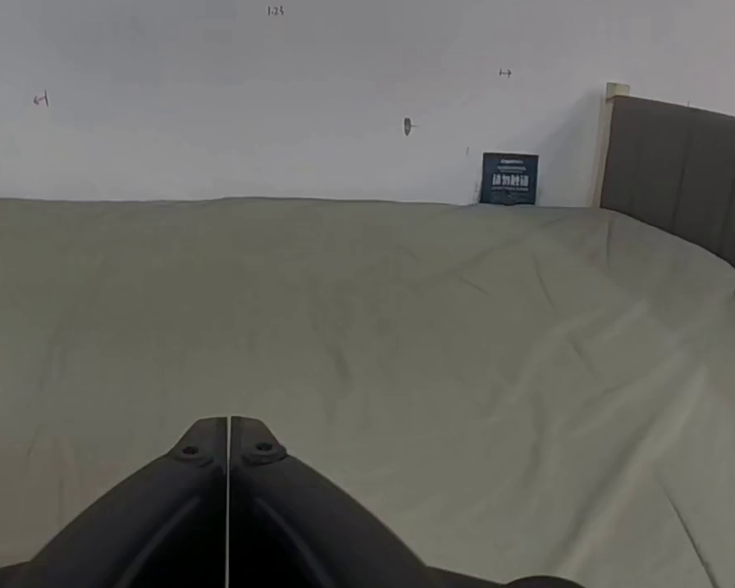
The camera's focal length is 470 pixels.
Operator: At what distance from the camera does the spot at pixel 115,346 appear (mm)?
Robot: 474 mm
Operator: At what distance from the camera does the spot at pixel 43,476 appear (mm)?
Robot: 301 mm
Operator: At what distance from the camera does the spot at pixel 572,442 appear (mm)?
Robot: 428 mm
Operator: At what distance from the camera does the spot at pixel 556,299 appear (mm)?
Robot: 683 mm
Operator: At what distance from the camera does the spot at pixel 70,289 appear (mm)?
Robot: 569 mm
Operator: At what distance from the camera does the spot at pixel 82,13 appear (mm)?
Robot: 861 mm
